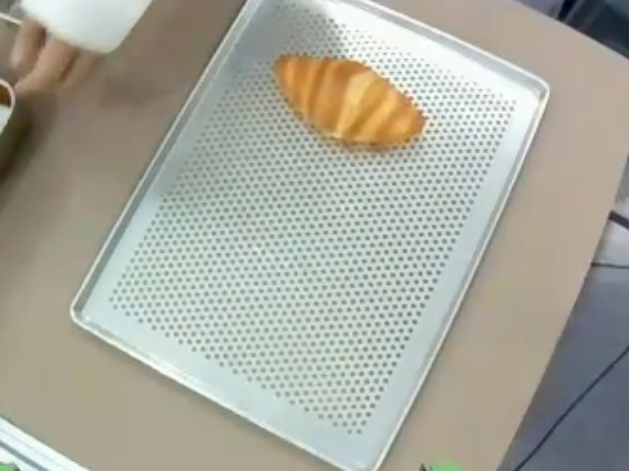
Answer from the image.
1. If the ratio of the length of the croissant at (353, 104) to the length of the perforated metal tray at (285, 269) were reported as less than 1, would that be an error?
no
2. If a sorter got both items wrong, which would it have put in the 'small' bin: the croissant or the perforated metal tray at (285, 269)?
the perforated metal tray
